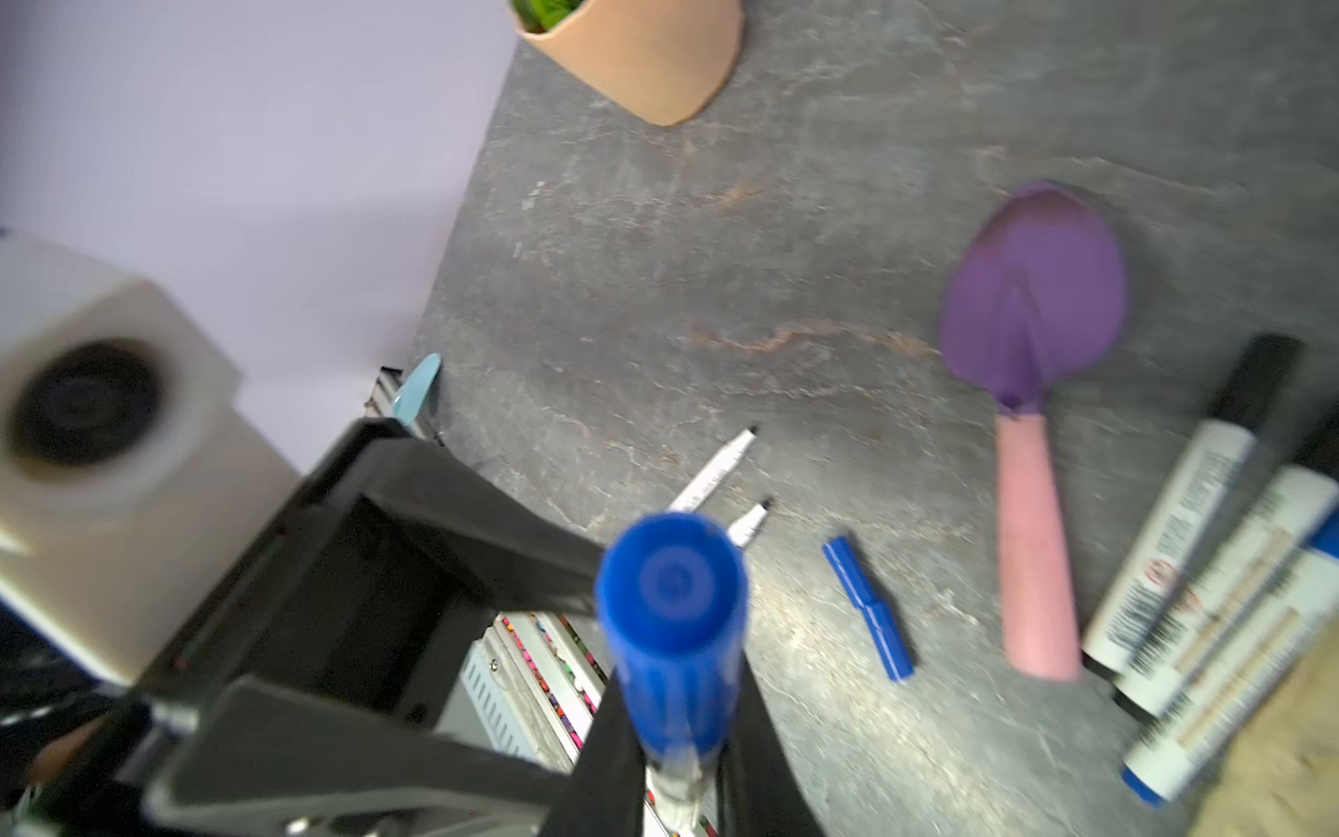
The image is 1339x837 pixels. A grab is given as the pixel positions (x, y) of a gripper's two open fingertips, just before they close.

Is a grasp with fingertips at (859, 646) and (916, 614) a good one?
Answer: Yes

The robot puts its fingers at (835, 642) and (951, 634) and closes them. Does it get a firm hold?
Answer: Yes

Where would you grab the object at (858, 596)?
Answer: [[844, 616], [903, 587]]

